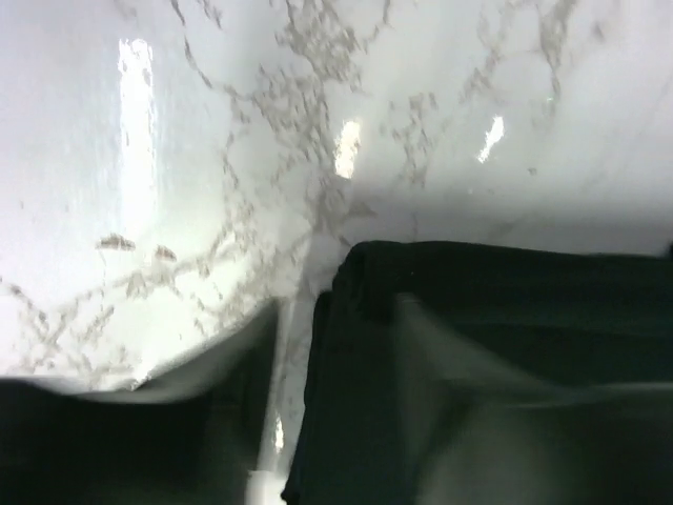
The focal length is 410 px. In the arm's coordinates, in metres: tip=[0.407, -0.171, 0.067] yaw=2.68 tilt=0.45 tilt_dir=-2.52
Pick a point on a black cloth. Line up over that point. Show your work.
Black cloth: at (580, 321)
Spot straight below the gripper: (313, 242)
Error right in the picture ≈ 0.121 m
Error up in the picture ≈ -0.034 m
Picture right, in the arm's axes = (cos(yaw), sin(yaw)) = (cos(2.68), sin(2.68)) = (-0.895, 0.445)
Picture up, in the arm's axes = (-sin(yaw), cos(yaw)) = (-0.445, -0.895)
Move = error right × picture right + error up × picture up = 0.121 × (-0.895, 0.445) + (-0.034) × (-0.445, -0.895) = (-0.093, 0.084) m
Goal = tip + move = (0.407, -0.171) + (-0.093, 0.084) = (0.314, -0.087) m
Distance to move = √((-0.093)² + 0.084²) = 0.125 m
Lined up before the move (within 0.02 m)? 0.125 ≥ 0.02, so no
